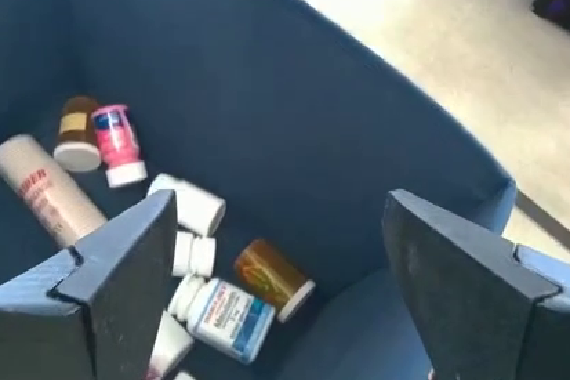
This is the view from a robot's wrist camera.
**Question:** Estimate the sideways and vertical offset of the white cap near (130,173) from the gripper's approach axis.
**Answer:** Go 12.8cm to the left and 12.9cm down.

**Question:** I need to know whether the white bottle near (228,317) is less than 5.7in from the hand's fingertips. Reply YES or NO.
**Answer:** NO.

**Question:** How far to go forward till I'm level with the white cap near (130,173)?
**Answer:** 30.2cm in the pointing direction.

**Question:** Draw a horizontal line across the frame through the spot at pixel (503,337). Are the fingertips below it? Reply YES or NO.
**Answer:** NO.

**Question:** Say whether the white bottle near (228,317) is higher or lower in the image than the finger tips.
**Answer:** The white bottle near (228,317) is lower in the image.

